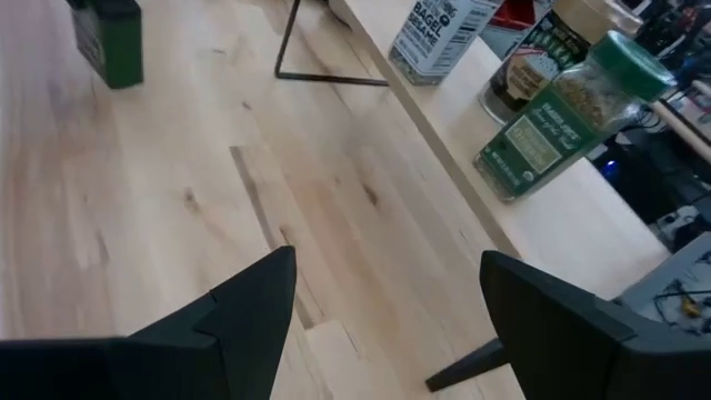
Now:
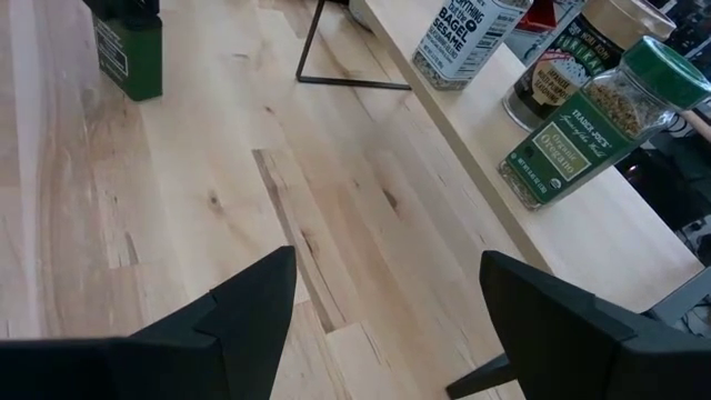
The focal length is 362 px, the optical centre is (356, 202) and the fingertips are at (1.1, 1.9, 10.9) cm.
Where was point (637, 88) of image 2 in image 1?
[604, 82]
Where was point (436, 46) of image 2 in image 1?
[411, 40]
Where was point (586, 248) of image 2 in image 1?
[559, 240]
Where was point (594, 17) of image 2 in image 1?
[565, 13]
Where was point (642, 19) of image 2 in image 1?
[610, 15]
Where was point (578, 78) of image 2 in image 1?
[550, 72]
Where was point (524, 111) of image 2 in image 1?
[500, 106]
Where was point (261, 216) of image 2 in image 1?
[239, 213]
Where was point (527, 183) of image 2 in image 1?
[501, 177]
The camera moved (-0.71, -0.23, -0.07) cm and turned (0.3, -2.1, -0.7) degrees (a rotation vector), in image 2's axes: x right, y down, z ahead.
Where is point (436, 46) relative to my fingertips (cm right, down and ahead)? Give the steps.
In image 1: (411, 40)
Lens distortion: small, but the parallax is too slight for a reliable depth
Depth ≈ 28.0 cm
Right of the camera = (x − centre x) × depth / focal length = (436 − 356) × 28.0 / 362 = 6.2 cm
Down from the camera = (y − centre y) × depth / focal length = (46 − 202) × 28.0 / 362 = -12.1 cm
From the fingertips = (right, down, depth) − fingertips = (6.2, -12.1, 28.0) − (1.1, 1.9, 10.9) = (5.1, -14.0, 17.1) cm
Would closing now pinch that exact spot? no
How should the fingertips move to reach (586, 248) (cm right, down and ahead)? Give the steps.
In image 1: (559, 240)
Lens distortion: small
Without the rotation = (559, 240) rotated by (-0.3, 2.1, 0.7) degrees = (576, 245)
Parallax in x = 576 − 586 = -10 px
Pixels from centre = 576 − 356 = 220 px
Depth = (focal length × move right − pixels from centre × move ahead) / parallax = (362 × (-0.71) − 220 × (-0.07)) / (-10) = (-257.02 − (-15.4)) / (-10) = -241.62 / (-10) = 24.2 cm
Right of the camera = (x − centre x) × depth / focal length = (586 − 356) × 24.2 / 362 = 15.4 cm
Down from the camera = (y − centre y) × depth / focal length = (248 − 202) × 24.2 / 362 = 3.1 cm
From the fingertips = (right, down, depth) − fingertips = (15.4, 3.1, 24.2) − (1.1, 1.9, 10.9) = (14.3, 1.2, 13.3) cm
Would closing now pinch that exact spot? no
